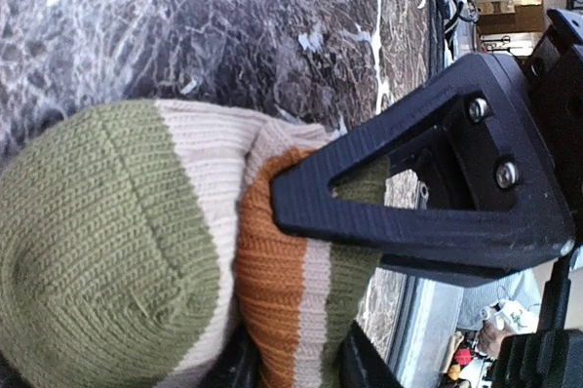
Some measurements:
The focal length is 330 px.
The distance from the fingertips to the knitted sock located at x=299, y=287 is 3 centimetres.
